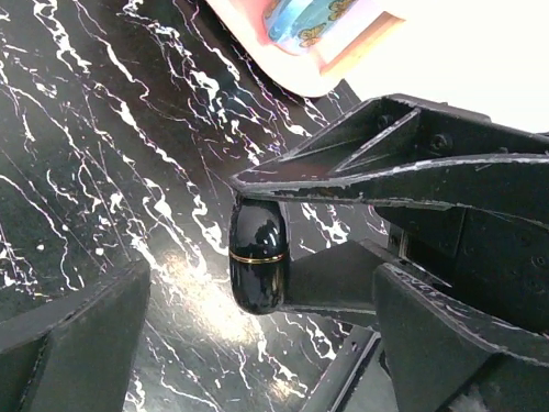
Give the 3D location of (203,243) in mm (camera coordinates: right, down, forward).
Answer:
(-75, 40, 451)

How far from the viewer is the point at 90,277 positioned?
372 mm

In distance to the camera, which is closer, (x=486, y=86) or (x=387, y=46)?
(x=486, y=86)

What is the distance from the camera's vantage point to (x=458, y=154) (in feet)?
0.534

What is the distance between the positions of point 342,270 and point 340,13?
0.456m

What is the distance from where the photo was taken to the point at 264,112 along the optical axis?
1.903 feet

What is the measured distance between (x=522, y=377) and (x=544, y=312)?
11.1cm

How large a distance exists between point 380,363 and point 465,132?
43.3 cm

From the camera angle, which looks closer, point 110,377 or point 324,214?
point 110,377

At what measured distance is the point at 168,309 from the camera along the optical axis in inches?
15.84

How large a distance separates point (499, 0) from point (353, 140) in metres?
0.578

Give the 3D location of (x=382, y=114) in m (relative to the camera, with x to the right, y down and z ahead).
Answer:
(0.048, -0.040, 0.191)

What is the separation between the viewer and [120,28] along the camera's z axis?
0.495 metres

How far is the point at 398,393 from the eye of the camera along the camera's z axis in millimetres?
119

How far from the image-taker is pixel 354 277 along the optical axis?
18.9cm

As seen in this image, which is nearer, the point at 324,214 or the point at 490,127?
the point at 490,127

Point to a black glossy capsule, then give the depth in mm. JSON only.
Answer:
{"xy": [257, 263], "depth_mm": 149}

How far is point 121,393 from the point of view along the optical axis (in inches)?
4.69
